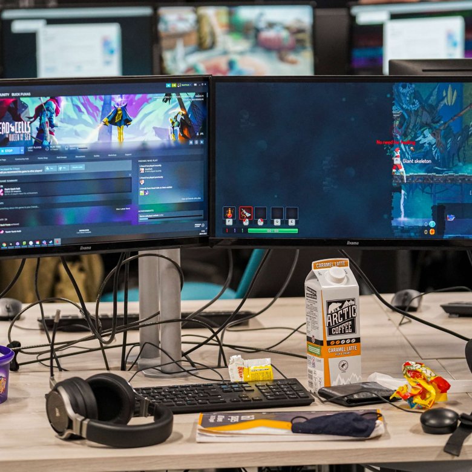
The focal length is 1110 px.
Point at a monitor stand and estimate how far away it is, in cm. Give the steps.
Pixel: (170, 309)
Endpoints: (159, 250), (161, 376)
Apparent span = sqrt((161 - 159)**2 + (376 - 250)**2) = 126 px
Physical span ~ 22.8 cm
Distance = focal length * physical span / apparent span = 1110 * 22.8 / 126 = 200.9 cm
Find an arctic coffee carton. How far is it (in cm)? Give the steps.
Pixel: (331, 324)
Endpoints: (330, 259), (333, 384)
Apparent span = sqrt((333 - 330)**2 + (384 - 259)**2) = 125 px
Physical span ~ 20.8 cm
Distance = focal length * physical span / apparent span = 1110 * 20.8 / 125 = 184.7 cm
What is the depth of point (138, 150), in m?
1.93
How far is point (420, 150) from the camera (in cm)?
198.5
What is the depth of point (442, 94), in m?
1.98
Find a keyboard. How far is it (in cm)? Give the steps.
Pixel: (134, 316)
Endpoints: (39, 322), (252, 313)
Apparent span = sqrt((252 - 39)**2 + (322 - 313)**2) = 213 px
Physical span ~ 44.0 cm
Distance = focal length * physical span / apparent span = 1110 * 44.0 / 213 = 229.3 cm
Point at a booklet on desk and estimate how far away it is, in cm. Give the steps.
Pixel: (267, 427)
Endpoints: (196, 429), (383, 425)
Apparent span = sqrt((383 - 196)**2 + (429 - 425)**2) = 187 px
Physical span ~ 28.6 cm
Distance = focal length * physical span / apparent span = 1110 * 28.6 / 187 = 169.8 cm
